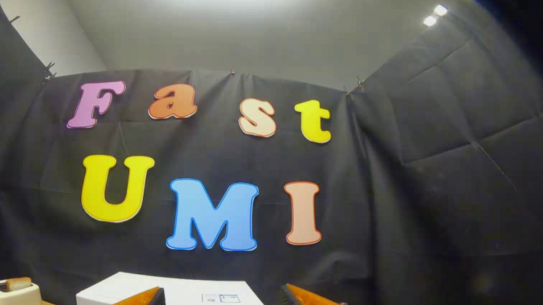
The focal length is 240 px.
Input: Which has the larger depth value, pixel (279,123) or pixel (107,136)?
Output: Pixel (279,123)
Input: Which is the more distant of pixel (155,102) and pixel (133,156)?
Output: Pixel (155,102)
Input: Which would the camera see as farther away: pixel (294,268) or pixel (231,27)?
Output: Pixel (231,27)
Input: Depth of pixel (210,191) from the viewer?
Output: 33.5 in
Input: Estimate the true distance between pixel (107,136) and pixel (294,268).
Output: 39.4 in
